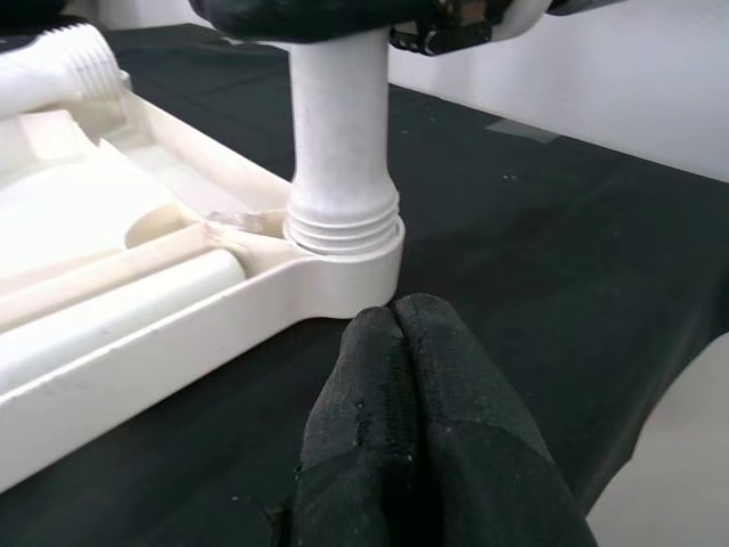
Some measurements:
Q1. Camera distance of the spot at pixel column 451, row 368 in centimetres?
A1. It's about 6.8 cm away.

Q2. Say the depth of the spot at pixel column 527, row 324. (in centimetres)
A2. Looks like 23.9 cm.

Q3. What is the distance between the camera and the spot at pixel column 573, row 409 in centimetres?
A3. Estimated at 20.3 cm.

